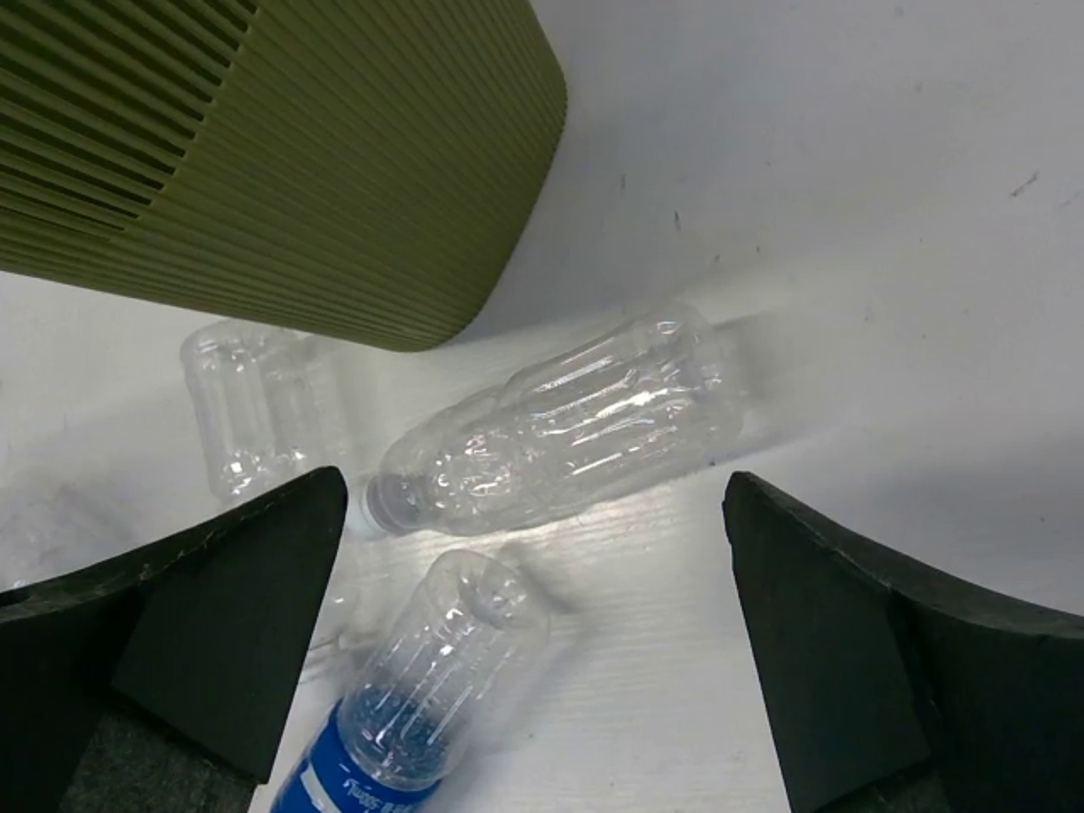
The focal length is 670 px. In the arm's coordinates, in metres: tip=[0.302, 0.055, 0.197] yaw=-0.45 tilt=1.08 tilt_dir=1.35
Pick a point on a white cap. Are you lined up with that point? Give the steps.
White cap: pixel (363, 524)
Spot straight below the gripper: (696, 499)
Gap right in the picture ≈ -0.171 m
Gap up in the picture ≈ -0.013 m
Picture right, in the arm's axes = (cos(yaw), sin(yaw)) = (cos(-0.45), sin(-0.45)) = (0.900, -0.435)
Picture up, in the arm's axes = (-sin(yaw), cos(yaw)) = (0.435, 0.900)
Move = gap right × picture right + gap up × picture up = -0.171 × (0.900, -0.435) + (-0.013) × (0.435, 0.900) = (-0.160, 0.063) m
Goal = tip + move = (0.302, 0.055) + (-0.160, 0.063) = (0.142, 0.118) m
Length of the move = √((-0.160)² + 0.063²) = 0.172 m
Lined up (within 0.02 m)? 0.172 ≥ 0.02, so no
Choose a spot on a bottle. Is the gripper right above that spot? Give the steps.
Bottle: pixel (471, 627)
Spot straight below the gripper: (696, 499)
Gap right in the picture ≈ -0.092 m
Gap up in the picture ≈ -0.056 m
Picture right, in the arm's axes = (cos(yaw), sin(yaw)) = (cos(-0.45), sin(-0.45)) = (0.900, -0.435)
Picture up, in the arm's axes = (-sin(yaw), cos(yaw)) = (0.435, 0.900)
Move = gap right × picture right + gap up × picture up = -0.092 × (0.900, -0.435) + (-0.056) × (0.435, 0.900) = (-0.107, -0.010) m
Goal = tip + move = (0.302, 0.055) + (-0.107, -0.010) = (0.195, 0.045) m
Length of the move = √((-0.107)² + (-0.010)²) = 0.107 m
Lined up (within 0.02 m)? 0.107 ≥ 0.02, so no
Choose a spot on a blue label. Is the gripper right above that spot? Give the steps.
Blue label: pixel (326, 778)
Spot straight below the gripper: (696, 499)
Gap right in the picture ≈ -0.157 m
Gap up in the picture ≈ -0.125 m
Picture right, in the arm's axes = (cos(yaw), sin(yaw)) = (cos(-0.45), sin(-0.45)) = (0.900, -0.435)
Picture up, in the arm's axes = (-sin(yaw), cos(yaw)) = (0.435, 0.900)
Move = gap right × picture right + gap up × picture up = -0.157 × (0.900, -0.435) + (-0.125) × (0.435, 0.900) = (-0.196, -0.044) m
Goal = tip + move = (0.302, 0.055) + (-0.196, -0.044) = (0.106, 0.011) m
Length of the move = √((-0.196)² + (-0.044)²) = 0.201 m
Lined up (within 0.02 m)? 0.201 ≥ 0.02, so no
